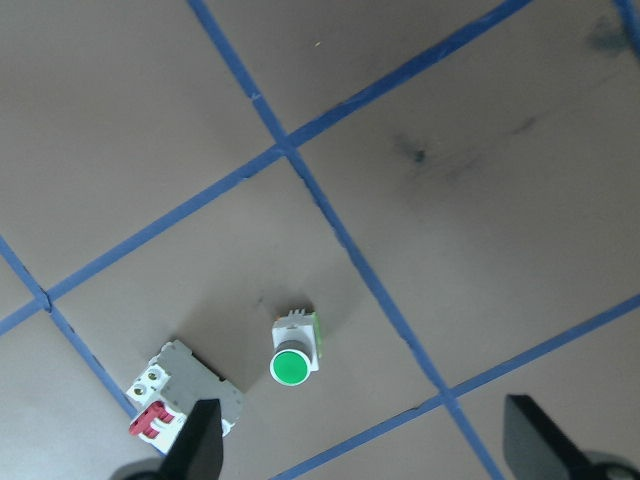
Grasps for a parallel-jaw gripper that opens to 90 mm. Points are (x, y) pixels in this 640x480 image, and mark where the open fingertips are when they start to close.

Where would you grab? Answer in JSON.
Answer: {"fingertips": [[144, 355], [239, 427]]}

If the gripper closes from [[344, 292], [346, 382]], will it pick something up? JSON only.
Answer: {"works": false, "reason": "misses"}

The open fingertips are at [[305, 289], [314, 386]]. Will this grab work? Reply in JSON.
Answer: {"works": true}

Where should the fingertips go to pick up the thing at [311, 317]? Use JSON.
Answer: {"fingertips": [[261, 341], [333, 338]]}

